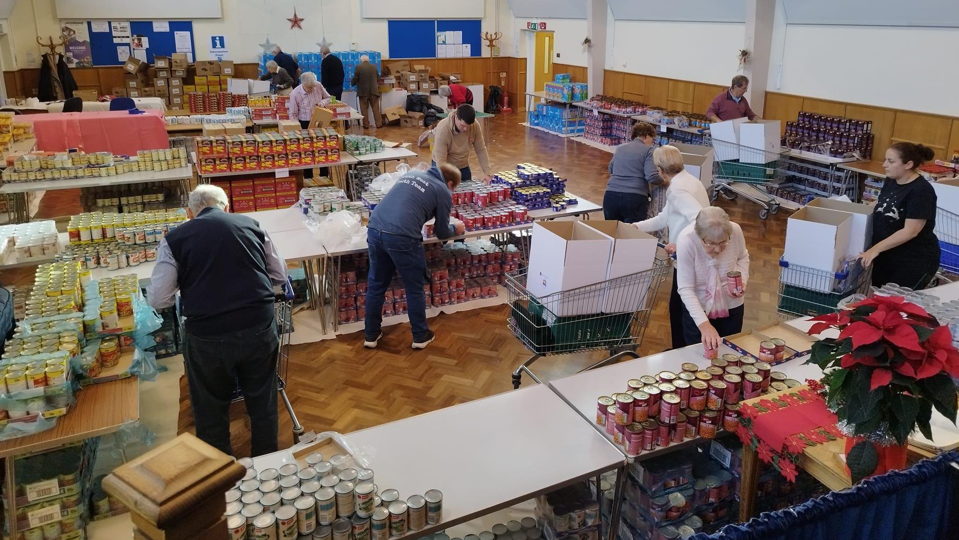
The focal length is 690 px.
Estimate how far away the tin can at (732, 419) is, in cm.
290.8
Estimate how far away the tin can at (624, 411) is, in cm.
281.1
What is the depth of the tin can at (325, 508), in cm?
230.9
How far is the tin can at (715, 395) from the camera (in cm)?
288.3
